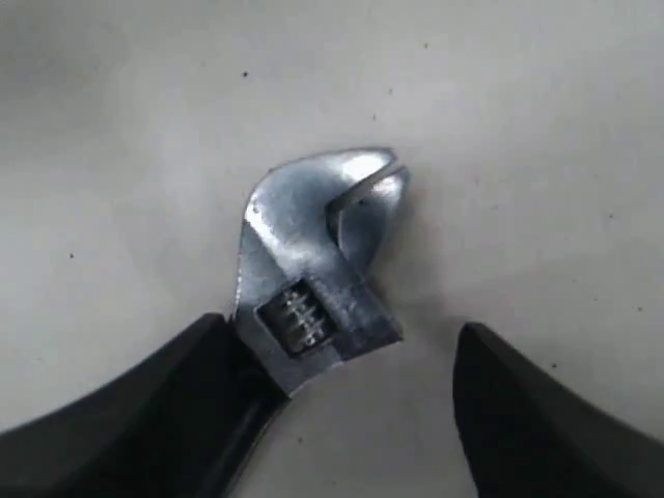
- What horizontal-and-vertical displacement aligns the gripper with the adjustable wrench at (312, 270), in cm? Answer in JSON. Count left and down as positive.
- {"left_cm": 0.6, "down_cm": -2.5}
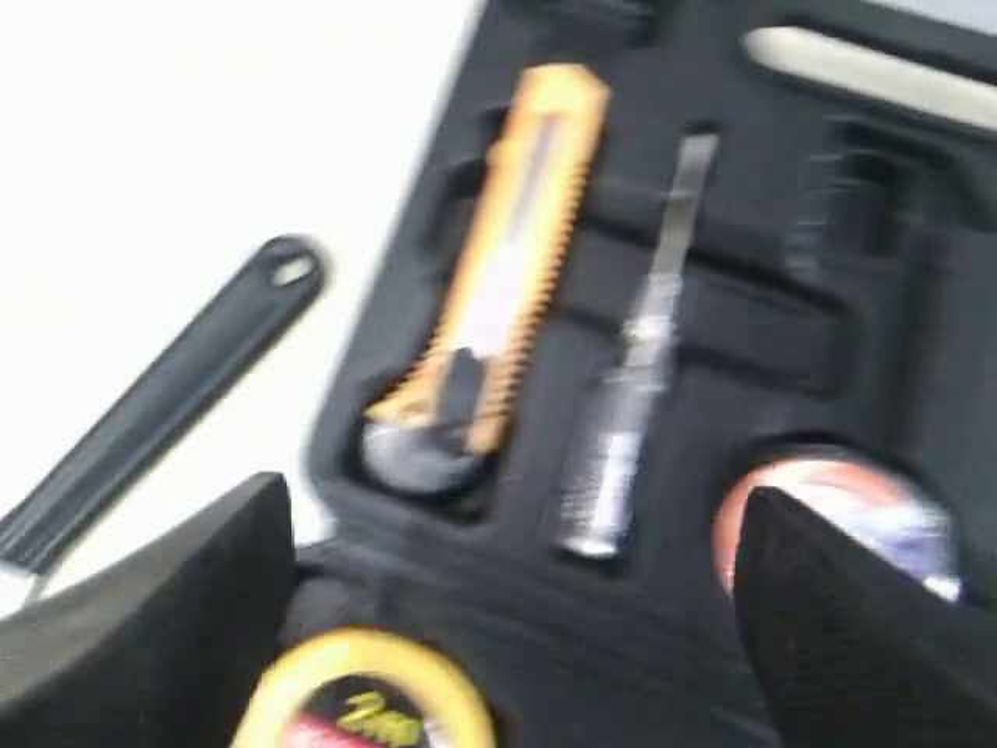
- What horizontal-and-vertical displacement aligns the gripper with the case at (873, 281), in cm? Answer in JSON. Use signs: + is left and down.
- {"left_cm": -11.5, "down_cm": -0.8}
